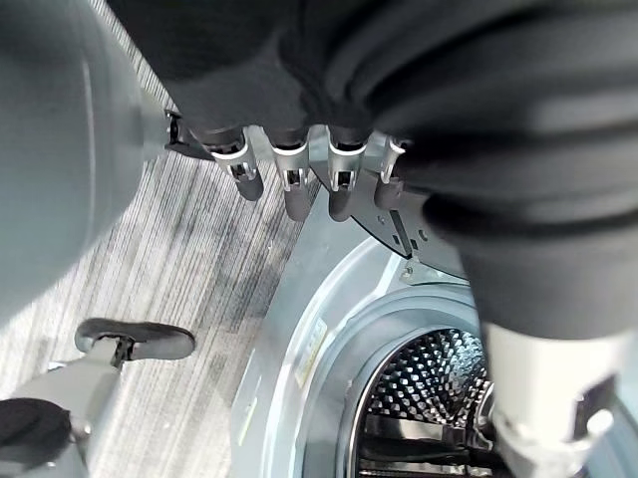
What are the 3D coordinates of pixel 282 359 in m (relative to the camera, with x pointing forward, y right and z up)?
(0.474, -0.066, -0.155)

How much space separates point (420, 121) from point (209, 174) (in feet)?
1.775

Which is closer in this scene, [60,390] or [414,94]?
[414,94]

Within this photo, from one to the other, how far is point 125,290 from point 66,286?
0.087 metres

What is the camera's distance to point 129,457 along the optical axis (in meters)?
0.659

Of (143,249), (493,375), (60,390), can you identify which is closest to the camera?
(493,375)

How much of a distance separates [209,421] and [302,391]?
40.9cm

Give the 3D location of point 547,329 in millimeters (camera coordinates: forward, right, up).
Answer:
(64, 46, -14)

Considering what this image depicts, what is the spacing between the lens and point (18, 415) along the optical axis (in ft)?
0.858

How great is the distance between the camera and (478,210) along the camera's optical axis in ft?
0.202

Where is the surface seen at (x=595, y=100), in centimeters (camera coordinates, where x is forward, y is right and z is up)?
(4.3, 3.8, 2.2)

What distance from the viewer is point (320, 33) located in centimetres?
5.7

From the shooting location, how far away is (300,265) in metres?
0.530

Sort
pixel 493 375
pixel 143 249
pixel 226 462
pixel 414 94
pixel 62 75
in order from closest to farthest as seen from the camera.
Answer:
pixel 414 94, pixel 493 375, pixel 62 75, pixel 143 249, pixel 226 462

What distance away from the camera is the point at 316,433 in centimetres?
37.7

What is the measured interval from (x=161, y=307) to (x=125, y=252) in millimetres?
120

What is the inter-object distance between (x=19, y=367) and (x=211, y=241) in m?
0.401

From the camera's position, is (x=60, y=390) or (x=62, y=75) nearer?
(x=62, y=75)

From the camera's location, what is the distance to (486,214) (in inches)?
2.38

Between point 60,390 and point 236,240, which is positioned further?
point 236,240

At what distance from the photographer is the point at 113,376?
416 mm

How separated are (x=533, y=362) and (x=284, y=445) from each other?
1.340ft

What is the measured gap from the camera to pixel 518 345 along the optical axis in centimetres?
7.0
